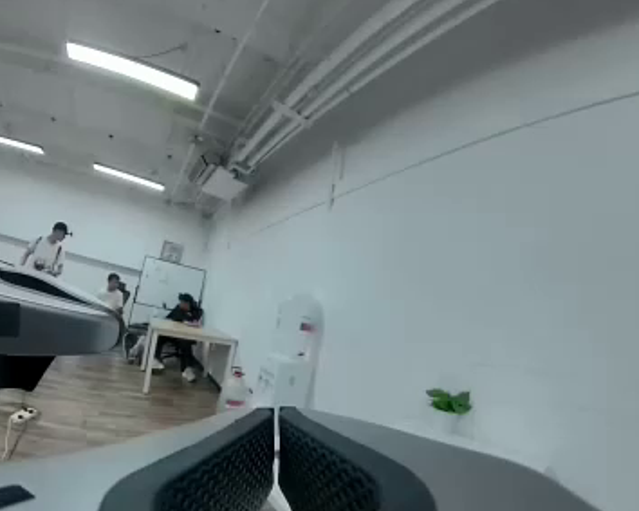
In camera coordinates, the surface at (46, 387) has a depth of 1.62 m.
The range from the camera to the surface at (394, 107) is 1.92 m.
The z-distance from the camera to the surface at (231, 174) is 3.59 m.
The surface at (230, 228) appears at a camera distance of 4.56 m.
